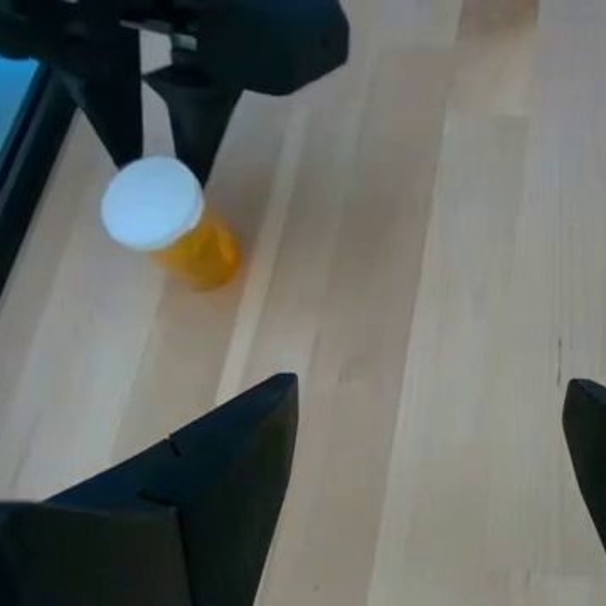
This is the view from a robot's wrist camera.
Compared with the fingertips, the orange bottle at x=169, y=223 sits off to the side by 10.6 centimeters left.
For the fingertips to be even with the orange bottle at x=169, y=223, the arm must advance 14.3 centimeters.
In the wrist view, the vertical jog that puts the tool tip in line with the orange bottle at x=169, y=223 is 0.8 centimeters up.
